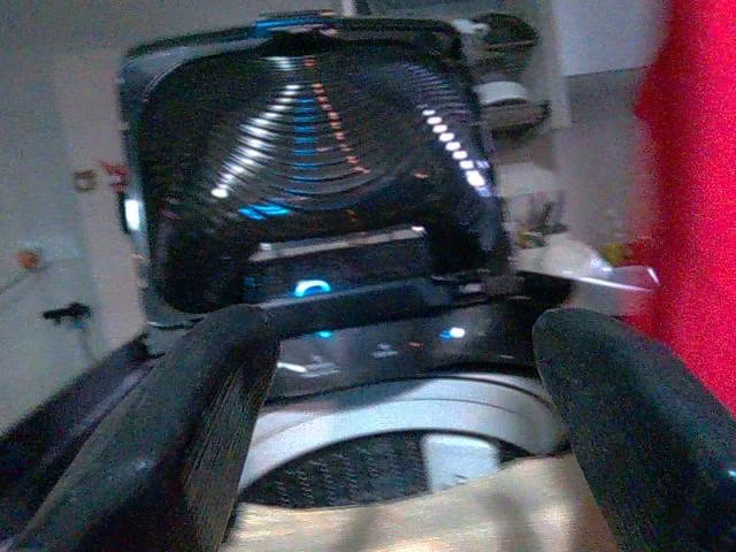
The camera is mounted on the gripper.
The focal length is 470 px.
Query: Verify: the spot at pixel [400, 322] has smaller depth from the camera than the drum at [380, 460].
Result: yes
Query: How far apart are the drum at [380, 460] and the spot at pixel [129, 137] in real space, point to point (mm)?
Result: 520
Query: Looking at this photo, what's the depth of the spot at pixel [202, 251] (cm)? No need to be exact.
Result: 50
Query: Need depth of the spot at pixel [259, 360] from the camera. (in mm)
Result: 89
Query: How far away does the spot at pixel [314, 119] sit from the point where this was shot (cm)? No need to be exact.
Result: 52
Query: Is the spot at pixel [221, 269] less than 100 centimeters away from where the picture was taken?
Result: yes
